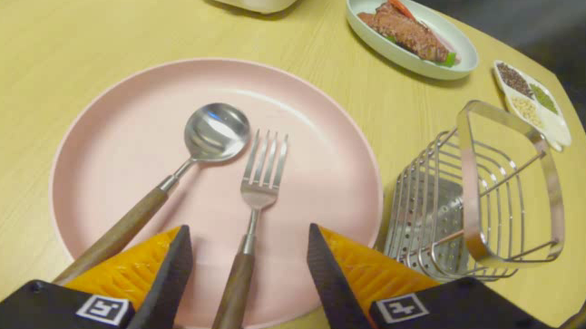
the fork @ (x=245, y=239) z distance from camera: 17.3 centimetres
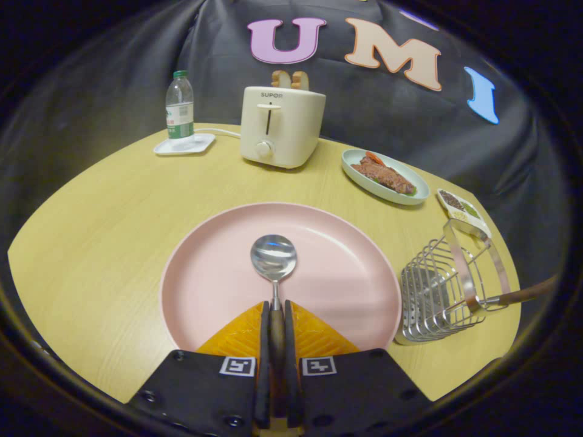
the round pink plate @ (x=204, y=285) z distance from camera: 15.7 centimetres
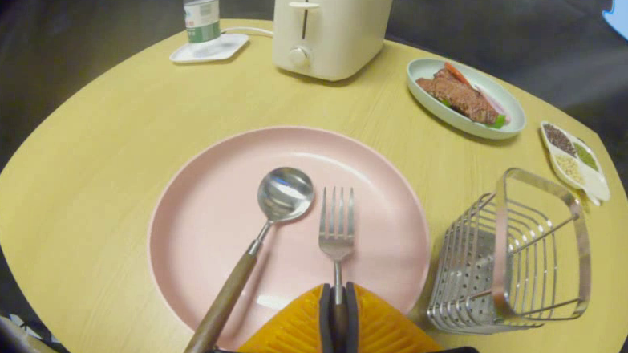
the fork @ (x=338, y=230) z distance from camera: 19.8 centimetres
